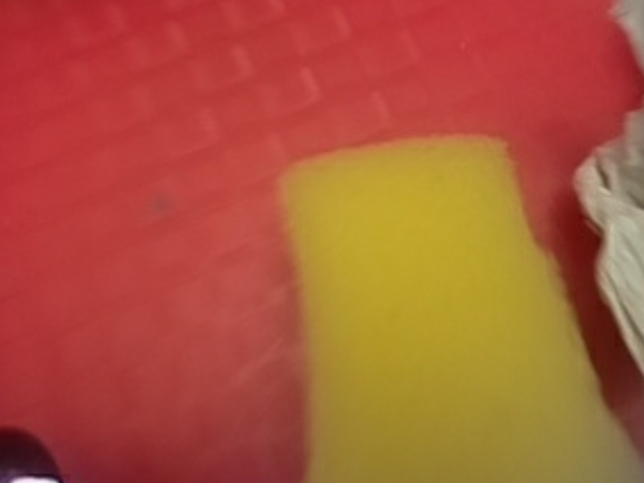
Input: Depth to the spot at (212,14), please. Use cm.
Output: Approximately 12.3 centimetres.
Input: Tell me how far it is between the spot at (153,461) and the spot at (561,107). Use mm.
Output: approx 80 millimetres
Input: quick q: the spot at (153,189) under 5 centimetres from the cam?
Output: No.
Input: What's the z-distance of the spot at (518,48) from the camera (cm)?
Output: 11.6 centimetres or so.
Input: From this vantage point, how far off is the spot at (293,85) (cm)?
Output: It's about 11.9 centimetres away.
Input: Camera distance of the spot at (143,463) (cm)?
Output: The camera is 10.8 centimetres from the spot at (143,463).
